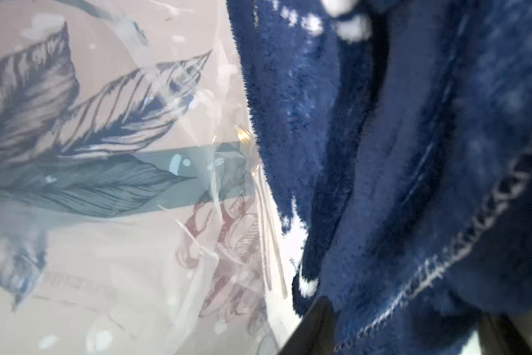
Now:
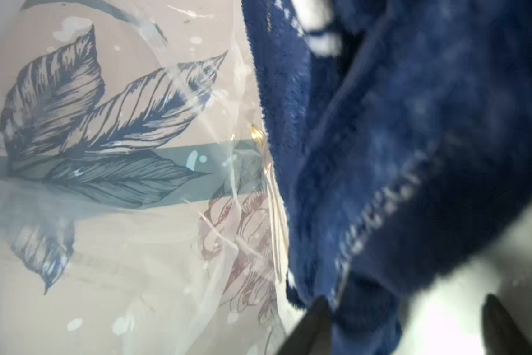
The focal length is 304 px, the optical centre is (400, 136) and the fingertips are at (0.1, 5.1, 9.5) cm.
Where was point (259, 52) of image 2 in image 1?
[245, 49]
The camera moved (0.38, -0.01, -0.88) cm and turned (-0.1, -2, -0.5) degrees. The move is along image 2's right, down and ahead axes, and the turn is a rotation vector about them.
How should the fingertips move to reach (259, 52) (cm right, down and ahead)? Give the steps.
Same point in image 1: (245, 49)
Lens distortion: small
Corrected for the turn = (245, 49) rotated by (0.1, 2, 0.5) degrees = (259, 49)
Parallax in y = 49 − 52 = -3 px, too small to triangulate
Estimated depth ≈ 27.7 cm
Right of the camera ≈ -12.9 cm
Down from the camera ≈ -7.2 cm
Offset = (right, down, depth) − fingertips = (-12.9, -7.2, 27.7) − (0.1, 5.1, 9.5) = (-13.0, -12.3, 18.2) cm
Between the fingers? no
